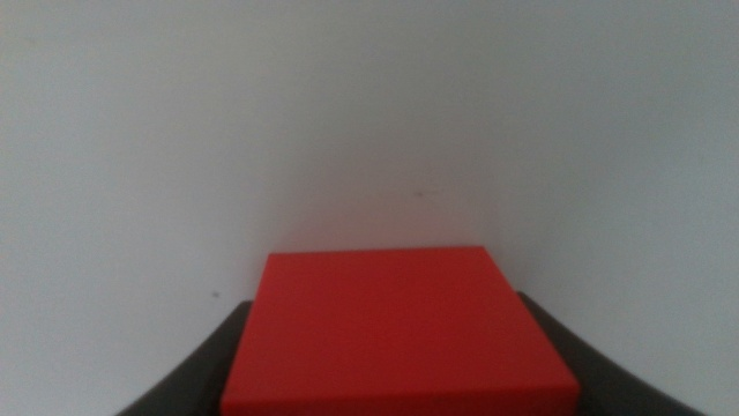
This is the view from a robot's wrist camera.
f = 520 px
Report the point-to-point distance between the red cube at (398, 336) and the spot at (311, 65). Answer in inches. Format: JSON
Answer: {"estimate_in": 2.3}
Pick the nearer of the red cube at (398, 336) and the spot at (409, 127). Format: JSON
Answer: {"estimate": "red cube at (398, 336)"}
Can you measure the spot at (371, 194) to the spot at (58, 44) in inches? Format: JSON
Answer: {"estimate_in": 2.8}
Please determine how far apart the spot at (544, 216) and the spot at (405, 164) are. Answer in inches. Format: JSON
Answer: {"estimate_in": 1.4}
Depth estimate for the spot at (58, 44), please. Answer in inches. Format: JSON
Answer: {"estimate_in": 4.2}
